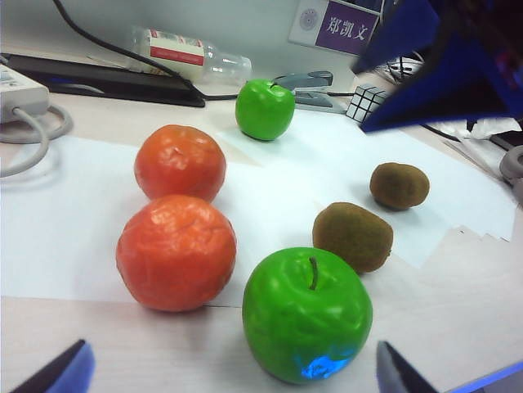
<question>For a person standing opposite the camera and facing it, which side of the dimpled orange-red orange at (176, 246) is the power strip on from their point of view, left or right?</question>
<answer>Right.</answer>
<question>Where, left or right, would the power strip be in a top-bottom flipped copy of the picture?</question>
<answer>Left.</answer>
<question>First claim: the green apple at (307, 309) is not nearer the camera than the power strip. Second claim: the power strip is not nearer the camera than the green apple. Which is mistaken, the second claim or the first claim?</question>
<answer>The first claim.</answer>
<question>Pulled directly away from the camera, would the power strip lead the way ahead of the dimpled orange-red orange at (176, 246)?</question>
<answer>Yes.</answer>
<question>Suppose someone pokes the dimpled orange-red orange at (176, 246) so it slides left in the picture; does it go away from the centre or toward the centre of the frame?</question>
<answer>Away from the centre.</answer>
